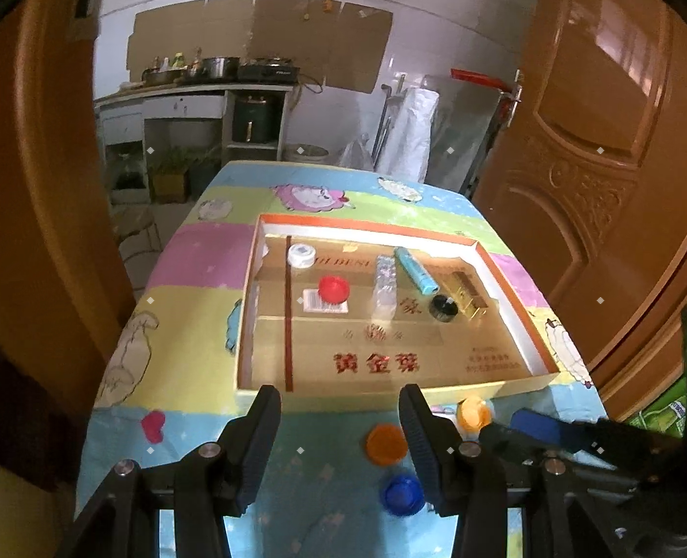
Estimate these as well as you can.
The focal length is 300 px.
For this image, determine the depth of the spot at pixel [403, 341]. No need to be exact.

27 cm.

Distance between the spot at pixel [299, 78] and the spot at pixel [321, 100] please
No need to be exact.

21 cm.

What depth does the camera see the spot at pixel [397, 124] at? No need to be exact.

133 cm.

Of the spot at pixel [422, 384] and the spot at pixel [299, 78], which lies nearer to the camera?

The spot at pixel [422, 384].

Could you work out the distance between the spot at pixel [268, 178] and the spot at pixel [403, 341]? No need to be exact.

39 cm.

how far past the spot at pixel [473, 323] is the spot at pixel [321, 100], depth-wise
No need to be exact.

142 cm.

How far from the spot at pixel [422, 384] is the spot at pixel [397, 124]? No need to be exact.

140 cm.

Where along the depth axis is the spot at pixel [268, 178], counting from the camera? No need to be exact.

51 cm.

